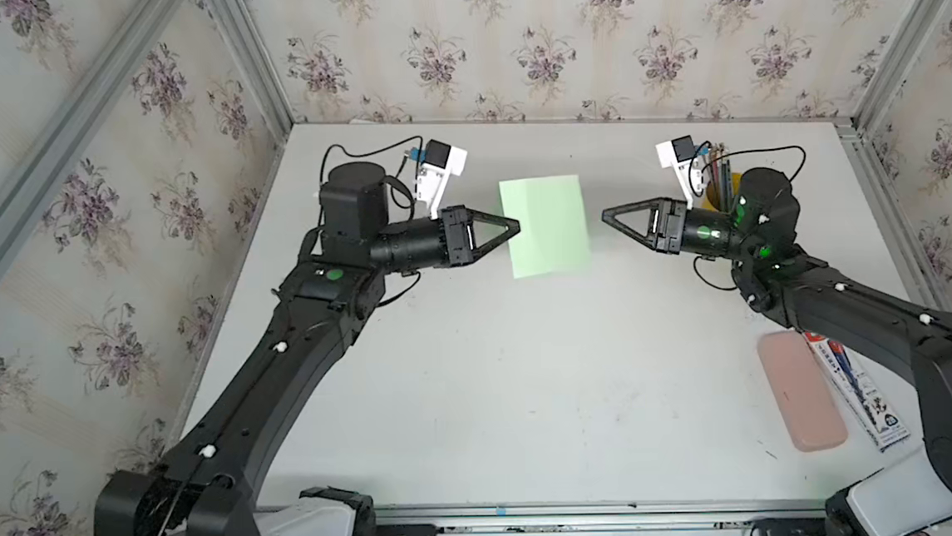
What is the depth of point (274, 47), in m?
1.133
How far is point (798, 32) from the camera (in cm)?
112.9
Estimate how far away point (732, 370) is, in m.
0.907
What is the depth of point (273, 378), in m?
0.483
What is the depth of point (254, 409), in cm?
45.8
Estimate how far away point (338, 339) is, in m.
0.548
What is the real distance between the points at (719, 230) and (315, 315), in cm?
45.3
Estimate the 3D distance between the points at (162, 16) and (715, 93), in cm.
95.4
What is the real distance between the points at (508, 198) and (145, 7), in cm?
56.8
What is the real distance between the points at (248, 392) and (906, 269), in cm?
101.4
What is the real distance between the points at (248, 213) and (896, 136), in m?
1.251
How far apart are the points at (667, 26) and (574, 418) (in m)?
0.697
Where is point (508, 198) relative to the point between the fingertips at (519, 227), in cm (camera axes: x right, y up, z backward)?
-1.4, 3.5, -1.0
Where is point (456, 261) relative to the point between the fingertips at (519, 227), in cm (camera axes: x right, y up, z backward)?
-6.2, -3.0, 7.9
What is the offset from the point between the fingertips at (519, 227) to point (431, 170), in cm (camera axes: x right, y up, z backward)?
-9.7, 6.8, 3.6
